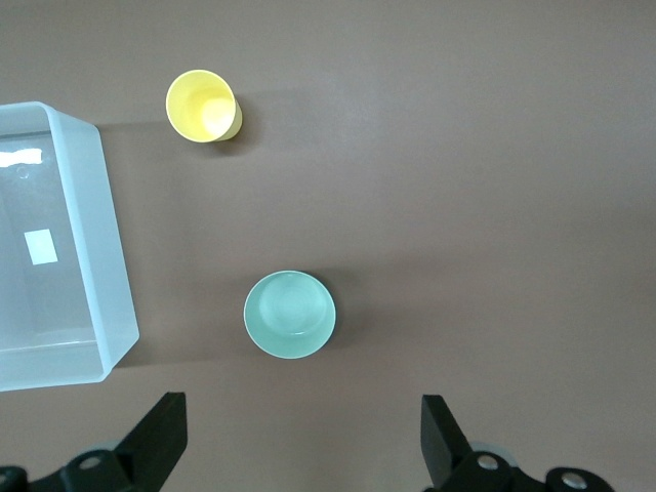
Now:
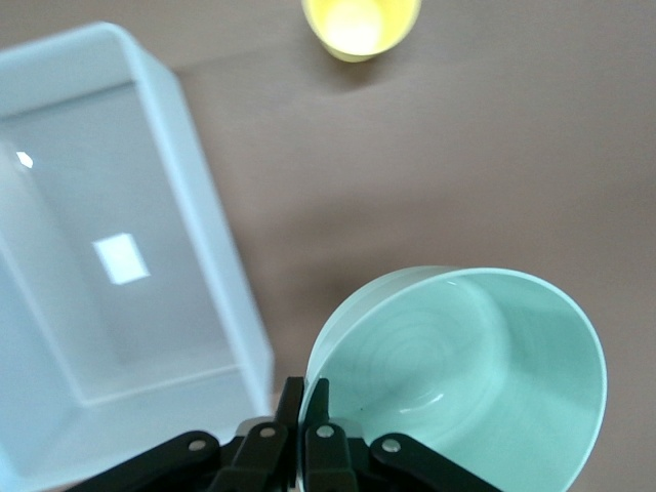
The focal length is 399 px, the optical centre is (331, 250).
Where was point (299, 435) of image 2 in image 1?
on the gripper
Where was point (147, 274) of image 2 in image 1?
[55, 260]
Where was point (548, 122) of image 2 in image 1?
[350, 199]
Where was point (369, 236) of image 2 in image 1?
[220, 259]
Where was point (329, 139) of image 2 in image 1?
[198, 188]
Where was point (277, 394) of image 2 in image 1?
[141, 368]
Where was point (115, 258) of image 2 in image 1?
[37, 246]
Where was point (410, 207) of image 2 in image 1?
[250, 243]
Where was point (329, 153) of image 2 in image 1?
[197, 197]
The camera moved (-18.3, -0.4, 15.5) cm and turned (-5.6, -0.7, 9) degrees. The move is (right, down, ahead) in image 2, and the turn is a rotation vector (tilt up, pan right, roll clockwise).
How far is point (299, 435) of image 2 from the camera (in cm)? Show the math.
Match in image 1: it moves with the camera, so can't triangulate
Estimated depth ≈ 12.8 cm
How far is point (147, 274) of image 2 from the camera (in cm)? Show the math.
Match in image 1: (55, 260)
Lens distortion: small
Without the rotation = (55, 260) rotated by (5.6, 0.7, -9) degrees = (65, 263)
Disparity in x = 65 − 147 = -82 px
Pixels from centre = 65 − 331 = -266 px
Depth = (focal length × move right − pixels from centre × move ahead) / disparity = (399 × (-18.3) − (-266) × 15.5) / (-82) = (-7301.7 − (-4123)) / (-82) = -3178.7 / (-82) = 38.8 cm
